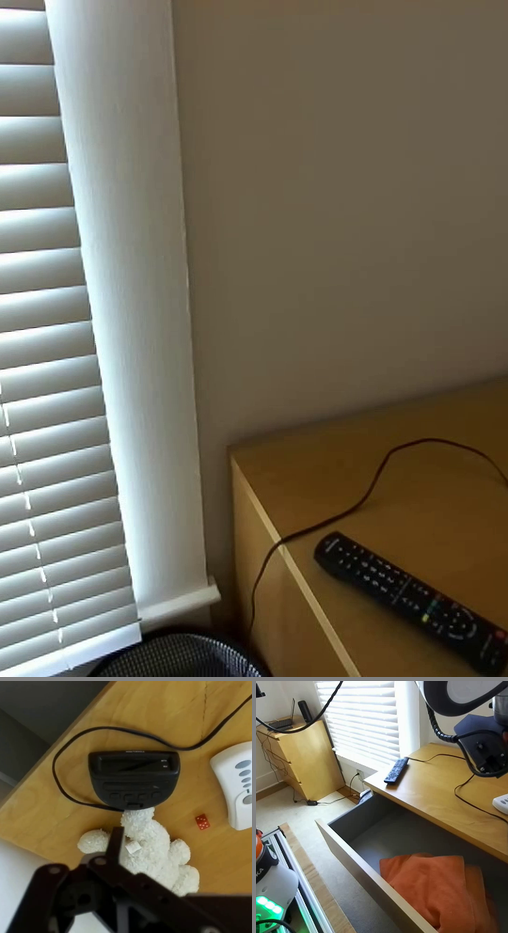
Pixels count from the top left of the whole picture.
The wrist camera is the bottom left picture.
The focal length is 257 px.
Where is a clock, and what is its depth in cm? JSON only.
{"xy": [134, 774], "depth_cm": 26.3}
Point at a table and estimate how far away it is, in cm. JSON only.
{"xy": [33, 810], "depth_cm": 33.2}
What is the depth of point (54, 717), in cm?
48.2
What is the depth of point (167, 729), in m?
0.281
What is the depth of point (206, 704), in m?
0.268
